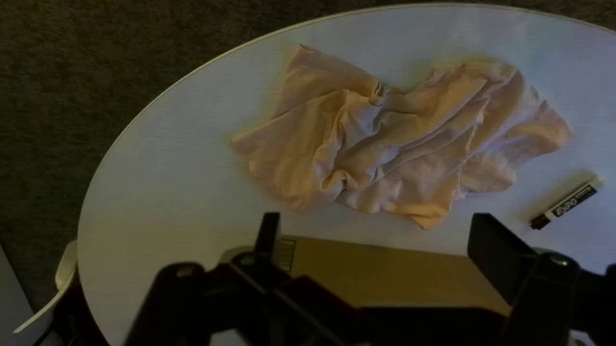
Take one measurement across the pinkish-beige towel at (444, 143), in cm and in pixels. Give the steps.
Actual span ≈ 42.5 cm
Endpoints: (255, 128), (550, 152)
Apparent span = √((550 − 255)² + (152 − 128)²) = 296 px
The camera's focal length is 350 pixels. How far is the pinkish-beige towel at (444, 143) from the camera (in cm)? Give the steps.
Depth = focal length × actual span / apparent span = 350 × 42.5 / 296 = 50.3 cm
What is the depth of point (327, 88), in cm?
49.0
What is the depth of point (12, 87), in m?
1.412
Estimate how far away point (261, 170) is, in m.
0.564
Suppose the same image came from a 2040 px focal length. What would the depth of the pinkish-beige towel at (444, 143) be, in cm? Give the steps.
Depth = focal length × actual span / apparent span = 2040 × 42.5 / 296 = 292.9 cm
